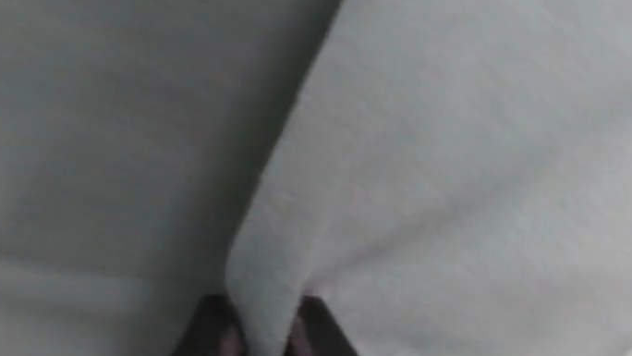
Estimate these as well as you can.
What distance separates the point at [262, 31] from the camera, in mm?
I'd say 141 millimeters.

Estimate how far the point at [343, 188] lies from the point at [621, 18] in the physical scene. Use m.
Roughly 0.055 meters in a straight line.

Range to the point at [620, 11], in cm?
I'd estimate 14.4 centimeters.

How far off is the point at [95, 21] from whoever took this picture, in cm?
13.2 centimeters or so.

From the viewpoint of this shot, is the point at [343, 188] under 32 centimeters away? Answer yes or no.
Yes

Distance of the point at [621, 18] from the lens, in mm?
That's 145 millimeters.

